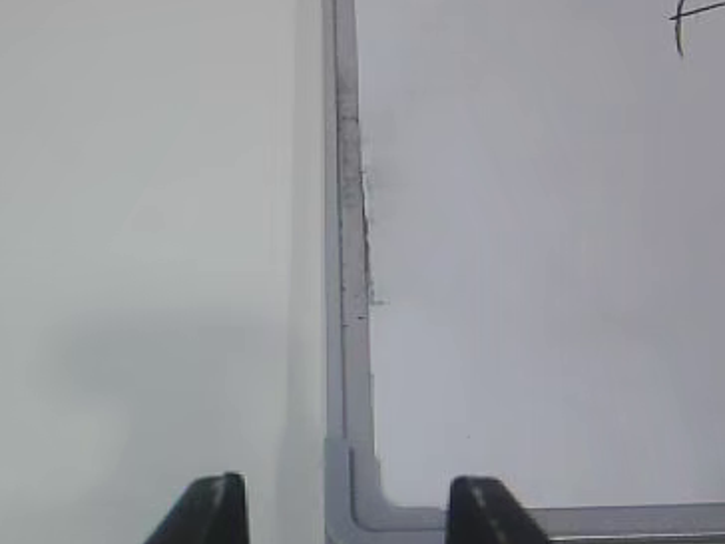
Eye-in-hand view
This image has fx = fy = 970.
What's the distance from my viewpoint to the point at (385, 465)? 352 millimetres
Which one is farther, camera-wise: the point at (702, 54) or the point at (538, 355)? The point at (702, 54)
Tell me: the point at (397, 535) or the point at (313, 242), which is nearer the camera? The point at (397, 535)
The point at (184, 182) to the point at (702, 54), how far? 271 millimetres
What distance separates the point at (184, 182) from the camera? 457 millimetres
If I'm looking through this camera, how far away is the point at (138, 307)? 406 millimetres
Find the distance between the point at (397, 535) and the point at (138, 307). 149 millimetres
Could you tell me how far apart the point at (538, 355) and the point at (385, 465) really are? 79 millimetres
